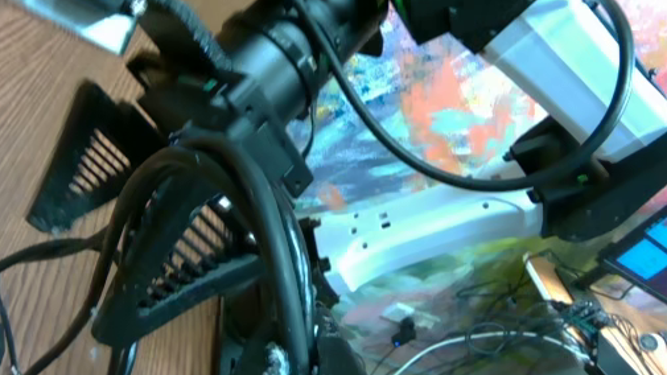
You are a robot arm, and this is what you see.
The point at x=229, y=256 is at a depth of 164 mm.
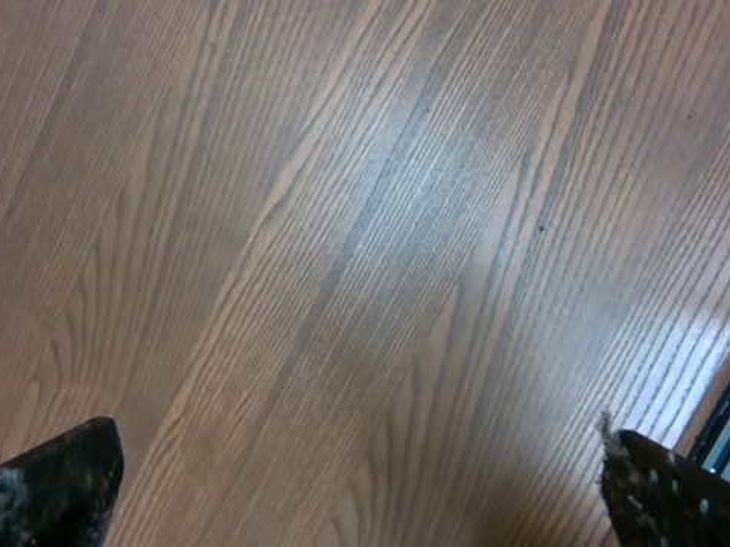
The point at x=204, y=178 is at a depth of 407 mm.
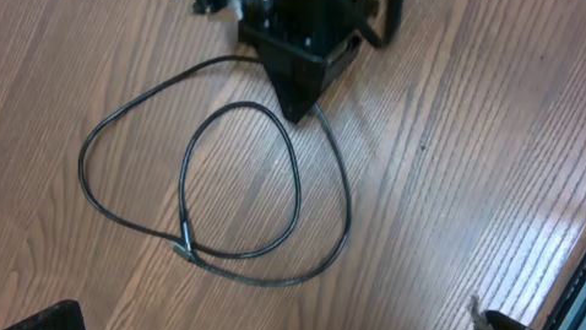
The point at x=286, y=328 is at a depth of 382 mm.
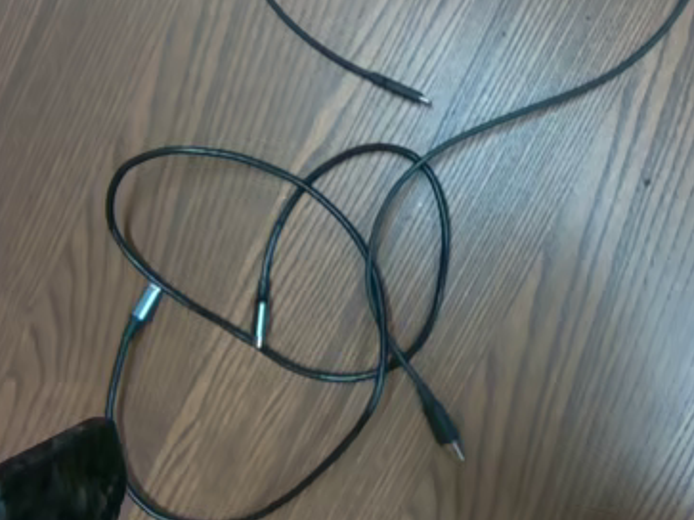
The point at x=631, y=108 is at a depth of 348 mm.
